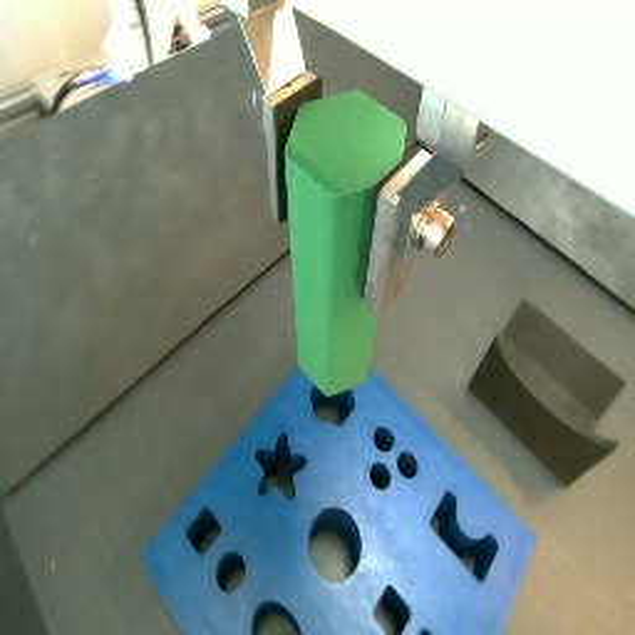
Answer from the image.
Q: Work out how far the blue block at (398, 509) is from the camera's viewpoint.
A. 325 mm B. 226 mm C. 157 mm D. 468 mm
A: A.
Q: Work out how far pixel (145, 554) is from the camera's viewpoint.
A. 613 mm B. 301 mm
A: B.
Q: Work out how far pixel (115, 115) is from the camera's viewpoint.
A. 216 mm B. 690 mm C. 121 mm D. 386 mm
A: D.
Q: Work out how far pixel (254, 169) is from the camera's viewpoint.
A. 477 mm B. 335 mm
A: A.
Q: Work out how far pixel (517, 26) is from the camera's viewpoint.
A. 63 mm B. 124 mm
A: A.
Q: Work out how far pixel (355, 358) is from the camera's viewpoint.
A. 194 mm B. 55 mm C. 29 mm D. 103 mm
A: A.
